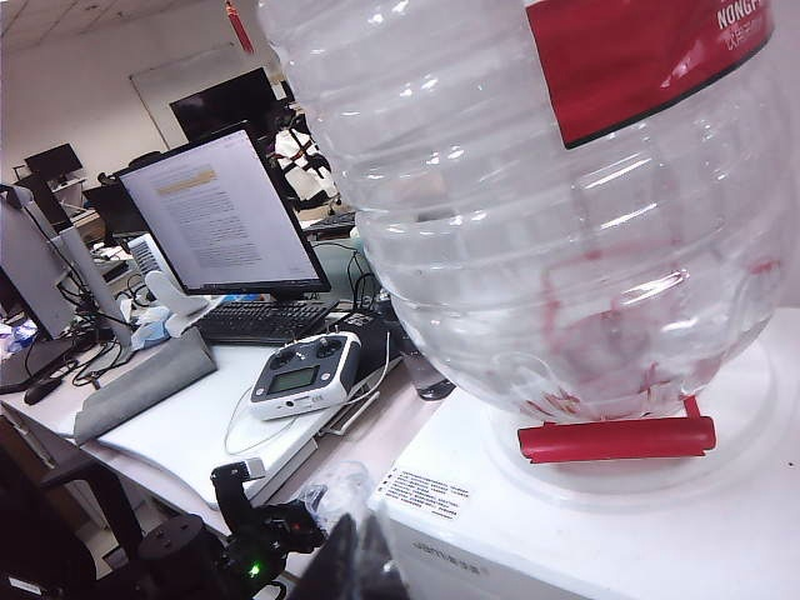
the big bottle @ x=538, y=213 L-R distance from jaws:
0.063 metres to the right
the big bottle @ x=538, y=213 along-axis offset from the jaw tips:
0.171 metres
